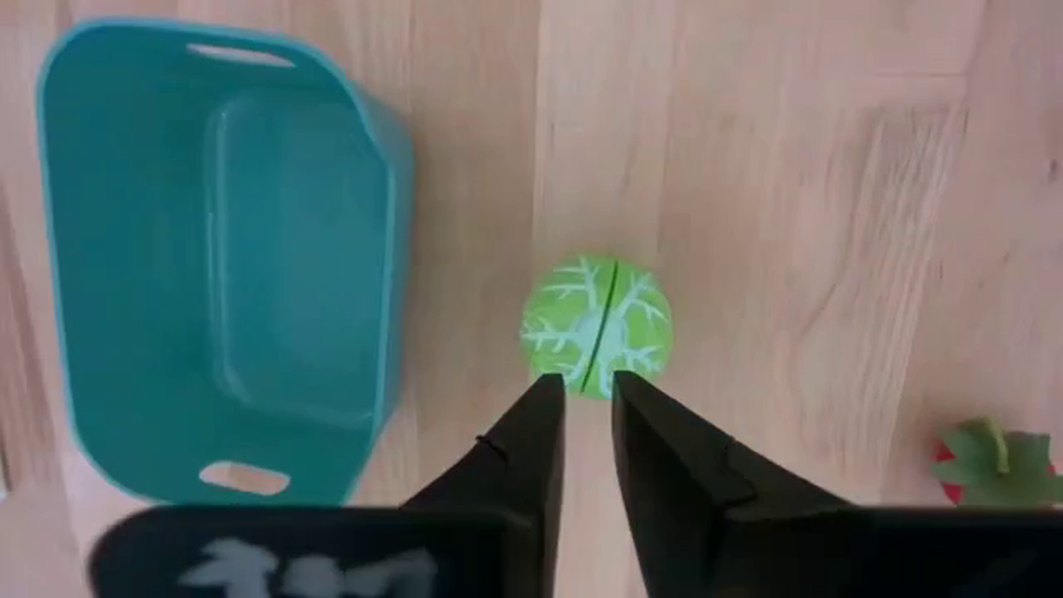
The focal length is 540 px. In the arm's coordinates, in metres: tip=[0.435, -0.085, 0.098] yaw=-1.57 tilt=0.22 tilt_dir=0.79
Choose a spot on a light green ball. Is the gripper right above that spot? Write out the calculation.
Light green ball: at (598, 324)
Going straight down, the gripper lands at: (598, 322)
Gap right in the image ≈ 0.000 m
Gap up in the image ≈ 0.000 m
Image right, in the arm's axes = (cos(yaw), sin(yaw)) = (cos(-1.57), sin(-1.57)) = (0.001, -1.000)
Image up, in the arm's axes = (-sin(yaw), cos(yaw)) = (1.000, 0.001)
Move = gap right × image right + gap up × image up = 0.000 × (0.001, -1.000) + 0.000 × (1.000, 0.001) = (0.000, 0.000) m
Target = tip + move = (0.435, -0.085) + (0.000, 0.000) = (0.435, -0.085) m
Length of the move = √(0.000² + 0.000²) = 0.000 m
Lined up (within 0.02 m)? 0.000 < 0.02, so yes
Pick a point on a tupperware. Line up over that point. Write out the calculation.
Tupperware: at (218, 249)
Going straight down, the gripper lands at: (598, 322)
Gap right in the image ≈ -0.157 m
Gap up in the image ≈ 0.016 m
Image right, in the arm's axes = (cos(yaw), sin(yaw)) = (cos(-1.57), sin(-1.57)) = (0.001, -1.000)
Image up, in the arm's axes = (-sin(yaw), cos(yaw)) = (1.000, 0.001)
Move = gap right × image right + gap up × image up = -0.157 × (0.001, -1.000) + 0.016 × (1.000, 0.001) = (0.016, 0.157) m
Target = tip + move = (0.435, -0.085) + (0.016, 0.157) = (0.451, 0.072) m
Length of the move = √(0.016² + 0.157²) = 0.158 m
Lined up already (within 0.02 m)? 0.158 ≥ 0.02, so no
